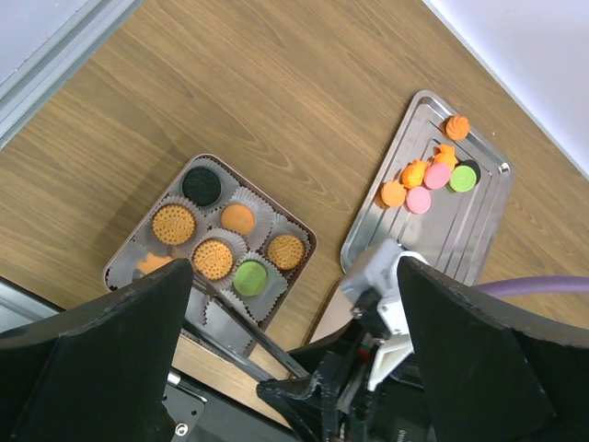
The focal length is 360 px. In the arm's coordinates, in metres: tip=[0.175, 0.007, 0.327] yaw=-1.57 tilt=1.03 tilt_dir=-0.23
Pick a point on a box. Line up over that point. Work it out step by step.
Box: pixel (306, 240)
Spot straight below the gripper: (203, 264)
Offset right in the image ≈ 0.128 m
Offset up in the image ≈ 0.030 m
Image right, in the arm's axes = (cos(yaw), sin(yaw)) = (cos(-1.57), sin(-1.57)) = (0.001, -1.000)
Image up, in the arm's axes = (-sin(yaw), cos(yaw)) = (1.000, 0.001)
Move = offset right * image right + offset up * image up = 0.128 * (0.001, -1.000) + 0.030 * (1.000, 0.001) = (0.030, -0.128) m
Goal = tip + move = (0.175, 0.007) + (0.030, -0.128) = (0.205, -0.121) m
Length of the move = sqrt(0.030^2 + (-0.128)^2) = 0.131 m
Already lined up (within 0.02 m)? 0.131 >= 0.02, so no
